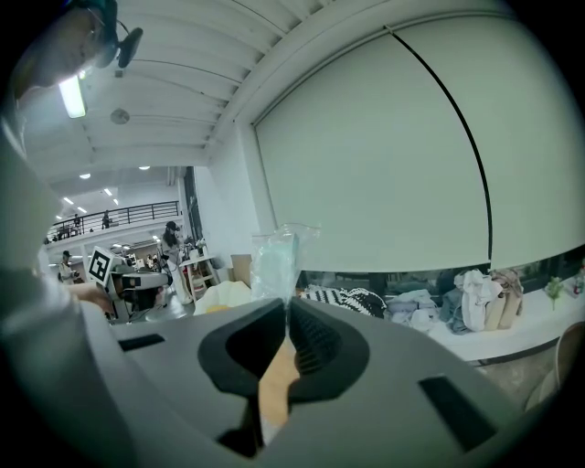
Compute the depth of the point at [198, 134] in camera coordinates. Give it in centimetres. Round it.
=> around 169 centimetres
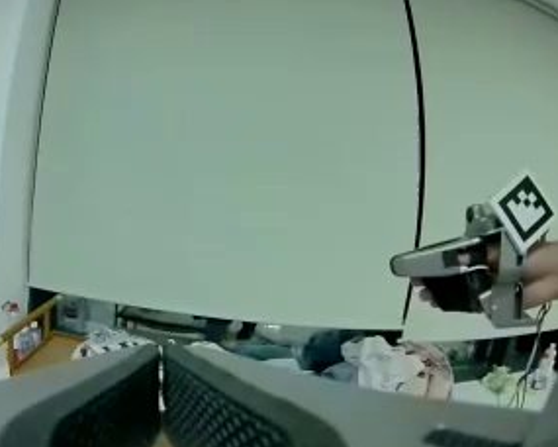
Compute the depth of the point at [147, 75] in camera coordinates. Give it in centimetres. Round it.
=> around 111 centimetres
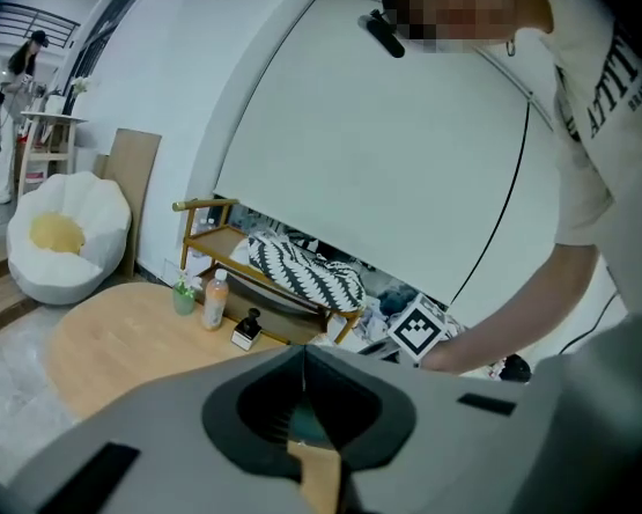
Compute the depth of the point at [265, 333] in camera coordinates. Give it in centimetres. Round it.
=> around 60 centimetres
